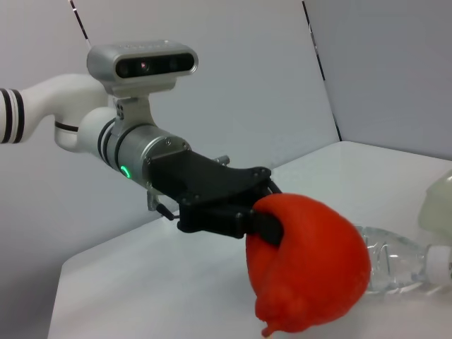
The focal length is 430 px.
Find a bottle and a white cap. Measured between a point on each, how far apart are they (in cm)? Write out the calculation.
Bottle: at (404, 265), depth ≈ 37.3 cm
White cap: at (438, 270), depth ≈ 35.2 cm
Offset across the image ≈ 2.0 cm
Depth offset = 37.3 - 35.2 = 2.1 cm
Total distance = √(offset across the image² + depth offset²) = √(2.0² + 2.1²) = 2.9 cm
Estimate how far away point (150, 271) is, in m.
0.61
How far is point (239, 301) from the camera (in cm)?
46.8
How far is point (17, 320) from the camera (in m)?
0.80
